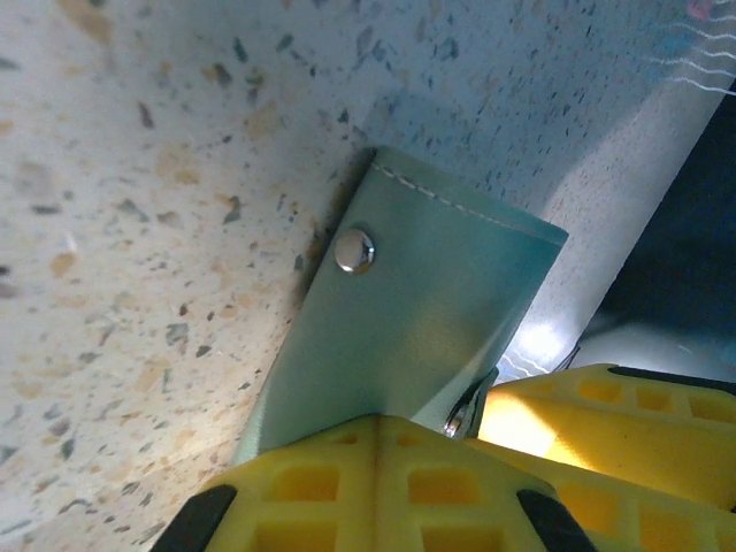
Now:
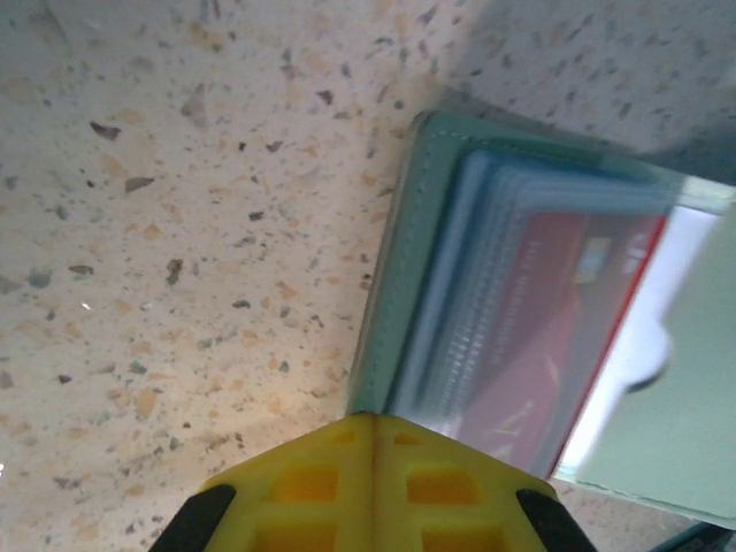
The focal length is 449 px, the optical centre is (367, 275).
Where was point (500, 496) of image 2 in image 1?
on the gripper
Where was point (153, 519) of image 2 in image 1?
out of view
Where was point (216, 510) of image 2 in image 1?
on the gripper
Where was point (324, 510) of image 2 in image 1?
on the gripper
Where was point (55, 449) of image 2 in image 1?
out of view
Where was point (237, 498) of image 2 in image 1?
on the gripper
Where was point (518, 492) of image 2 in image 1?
on the gripper
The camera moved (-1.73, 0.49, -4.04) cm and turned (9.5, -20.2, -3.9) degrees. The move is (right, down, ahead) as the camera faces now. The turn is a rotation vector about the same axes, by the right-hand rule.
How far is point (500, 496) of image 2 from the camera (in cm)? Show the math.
Match in image 1: it moves with the camera, so can't triangulate
Estimated depth ≈ 6.2 cm
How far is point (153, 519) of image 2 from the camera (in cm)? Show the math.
Match in image 1: out of view, so can't triangulate
Estimated depth ≈ 8.7 cm
